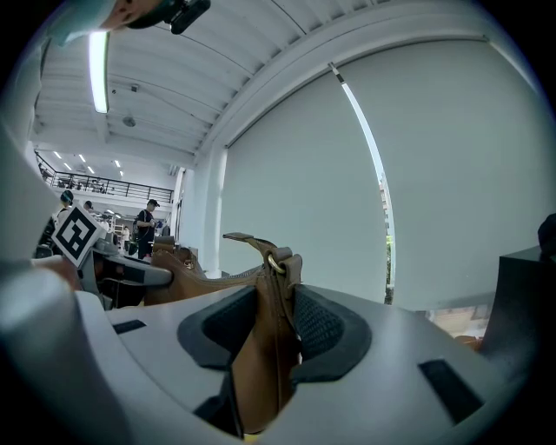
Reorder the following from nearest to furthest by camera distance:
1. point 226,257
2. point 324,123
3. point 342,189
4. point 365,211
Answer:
point 365,211 < point 342,189 < point 324,123 < point 226,257

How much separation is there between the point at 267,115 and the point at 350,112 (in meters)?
0.96

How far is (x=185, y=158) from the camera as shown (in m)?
2.18

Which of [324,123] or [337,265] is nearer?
[337,265]

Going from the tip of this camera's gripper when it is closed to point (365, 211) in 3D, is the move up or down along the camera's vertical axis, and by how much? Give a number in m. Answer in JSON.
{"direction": "up", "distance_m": 0.094}

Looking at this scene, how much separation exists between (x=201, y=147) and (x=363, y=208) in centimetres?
258.2

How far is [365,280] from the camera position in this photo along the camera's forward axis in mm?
568

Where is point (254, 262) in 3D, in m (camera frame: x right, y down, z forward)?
(-0.225, 0.373, 1.113)

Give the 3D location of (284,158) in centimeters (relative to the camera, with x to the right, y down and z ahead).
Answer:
(3.9, -49.4, 100.4)

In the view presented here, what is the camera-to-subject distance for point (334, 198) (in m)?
0.72

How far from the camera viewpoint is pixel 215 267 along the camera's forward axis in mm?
1530

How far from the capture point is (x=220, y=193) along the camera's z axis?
1.71 meters

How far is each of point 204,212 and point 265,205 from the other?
3.151 ft

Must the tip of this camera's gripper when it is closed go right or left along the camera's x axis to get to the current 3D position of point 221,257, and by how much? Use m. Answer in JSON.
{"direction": "left", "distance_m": 0.722}

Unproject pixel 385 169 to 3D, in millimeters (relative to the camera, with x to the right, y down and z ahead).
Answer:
(531, -251, 533)

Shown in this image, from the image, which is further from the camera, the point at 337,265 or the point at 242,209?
the point at 242,209

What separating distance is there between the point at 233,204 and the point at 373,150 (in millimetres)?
1379

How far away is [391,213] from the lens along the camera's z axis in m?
0.52

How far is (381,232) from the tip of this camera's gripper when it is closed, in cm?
66.8

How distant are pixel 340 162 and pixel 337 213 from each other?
31.0 centimetres

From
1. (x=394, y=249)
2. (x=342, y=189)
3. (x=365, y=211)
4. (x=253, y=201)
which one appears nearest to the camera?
(x=394, y=249)

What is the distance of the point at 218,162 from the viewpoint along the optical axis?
1.73 meters

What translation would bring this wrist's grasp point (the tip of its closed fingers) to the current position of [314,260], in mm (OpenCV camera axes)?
(216, 195, 661)

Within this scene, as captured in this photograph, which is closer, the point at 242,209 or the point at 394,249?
the point at 394,249

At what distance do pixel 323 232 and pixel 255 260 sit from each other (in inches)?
25.48

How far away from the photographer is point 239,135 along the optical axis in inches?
62.38

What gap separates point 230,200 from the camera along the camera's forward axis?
1.51m
